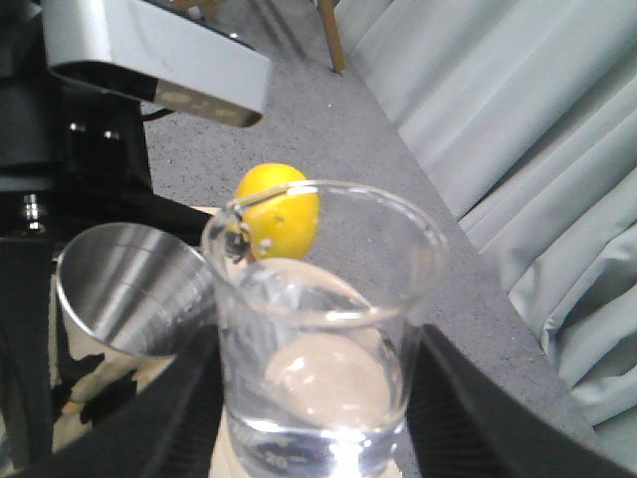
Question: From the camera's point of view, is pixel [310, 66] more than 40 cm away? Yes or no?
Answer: yes

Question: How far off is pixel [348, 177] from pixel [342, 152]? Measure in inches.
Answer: 2 in

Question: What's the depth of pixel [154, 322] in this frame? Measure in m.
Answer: 0.16 m

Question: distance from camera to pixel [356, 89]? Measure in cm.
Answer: 80 cm

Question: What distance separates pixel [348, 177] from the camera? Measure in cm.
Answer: 59 cm

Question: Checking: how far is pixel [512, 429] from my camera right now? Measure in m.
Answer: 0.07 m

